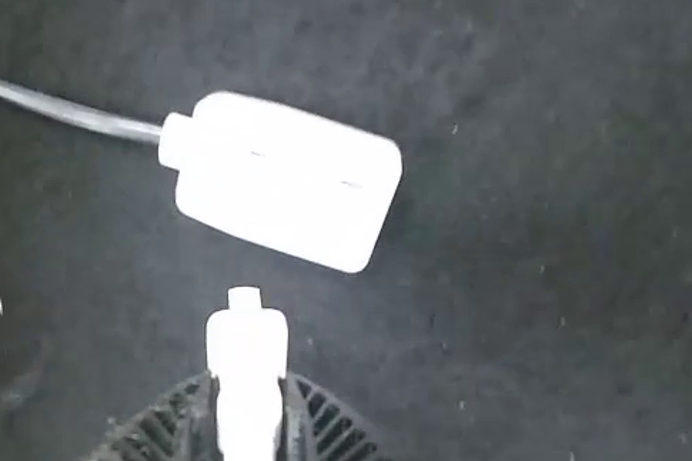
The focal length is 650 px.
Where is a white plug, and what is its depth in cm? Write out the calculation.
Pixel: (296, 181)
Opposite edges: (161, 137), (385, 212)
Span in the image = sqrt((385 - 161)^2 + (212 - 137)^2) = 236 px
Actual span: about 5.7 cm
Distance from the camera = focal length * actual span / span in the image = 650 * 5.7 / 236 = 15.7 cm
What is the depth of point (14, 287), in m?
0.183
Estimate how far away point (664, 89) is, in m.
0.155
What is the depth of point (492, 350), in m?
0.183
